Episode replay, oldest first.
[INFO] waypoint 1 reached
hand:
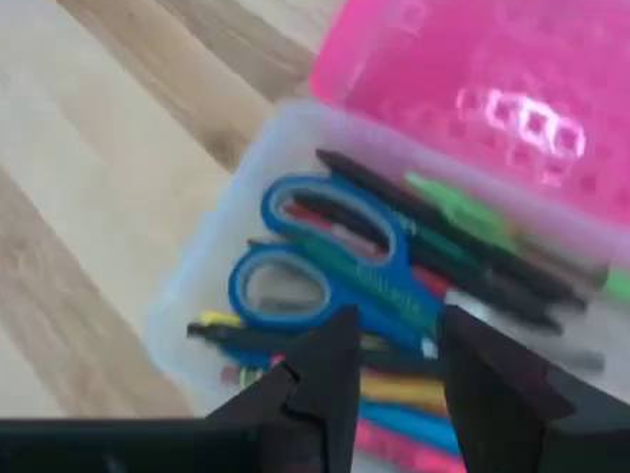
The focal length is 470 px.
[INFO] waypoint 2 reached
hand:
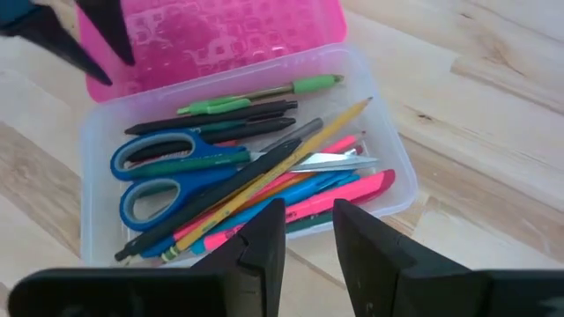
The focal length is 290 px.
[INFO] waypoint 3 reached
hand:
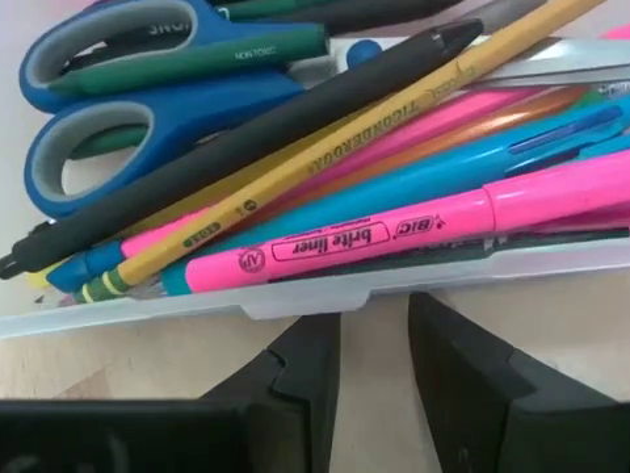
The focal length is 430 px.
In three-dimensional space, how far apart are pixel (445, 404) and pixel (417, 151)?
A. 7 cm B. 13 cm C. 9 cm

A. 7 cm

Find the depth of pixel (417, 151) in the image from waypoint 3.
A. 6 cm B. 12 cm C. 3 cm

B. 12 cm

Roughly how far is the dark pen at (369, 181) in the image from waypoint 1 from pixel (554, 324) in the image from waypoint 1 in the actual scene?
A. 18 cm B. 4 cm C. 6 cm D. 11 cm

D. 11 cm

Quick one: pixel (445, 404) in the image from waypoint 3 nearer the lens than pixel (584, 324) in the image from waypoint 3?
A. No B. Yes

B. Yes

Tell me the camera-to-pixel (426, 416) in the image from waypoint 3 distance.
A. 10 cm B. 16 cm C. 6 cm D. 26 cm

A. 10 cm

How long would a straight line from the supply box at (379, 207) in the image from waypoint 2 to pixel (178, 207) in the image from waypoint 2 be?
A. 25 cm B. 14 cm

B. 14 cm

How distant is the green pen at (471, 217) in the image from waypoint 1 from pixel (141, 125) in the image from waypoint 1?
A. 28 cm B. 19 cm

B. 19 cm

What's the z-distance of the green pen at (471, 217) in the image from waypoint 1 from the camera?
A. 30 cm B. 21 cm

B. 21 cm

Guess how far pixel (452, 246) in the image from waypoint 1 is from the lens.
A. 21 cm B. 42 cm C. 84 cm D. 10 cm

A. 21 cm

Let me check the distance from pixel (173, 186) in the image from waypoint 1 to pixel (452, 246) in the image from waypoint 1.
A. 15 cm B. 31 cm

A. 15 cm

